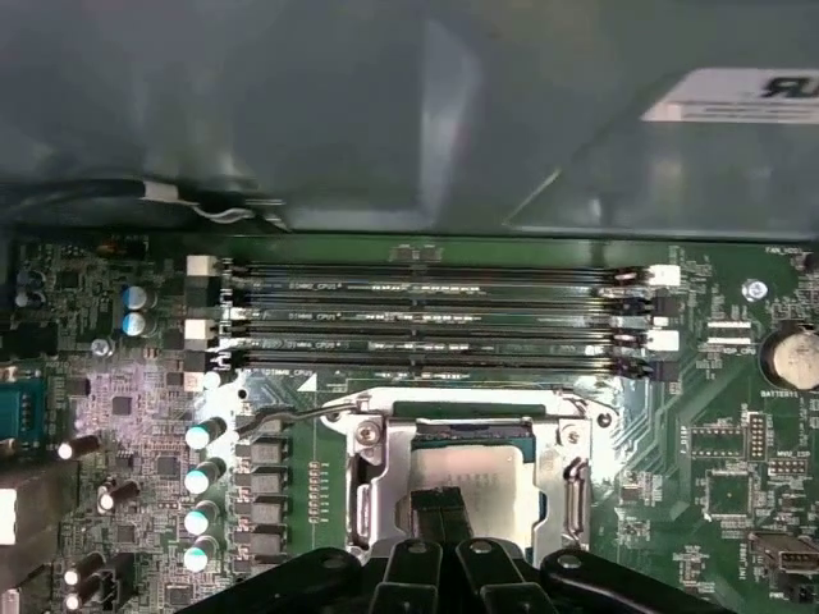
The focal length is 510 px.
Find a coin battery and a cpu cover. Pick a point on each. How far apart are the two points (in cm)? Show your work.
Coin battery: at (792, 356), depth: about 17.0 cm
Cpu cover: at (380, 476), depth: about 16.8 cm
Offset across the image: about 14.5 cm
Depth offset = 17.0 - 16.8 = 0.2 cm
Straight-line distance = sqrt(offset across the image^2 + depth offset^2) = sqrt(14.5^2 + 0.2^2) = 14.5 cm
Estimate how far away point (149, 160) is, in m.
0.111
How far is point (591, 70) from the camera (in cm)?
6.2
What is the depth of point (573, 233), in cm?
17.1
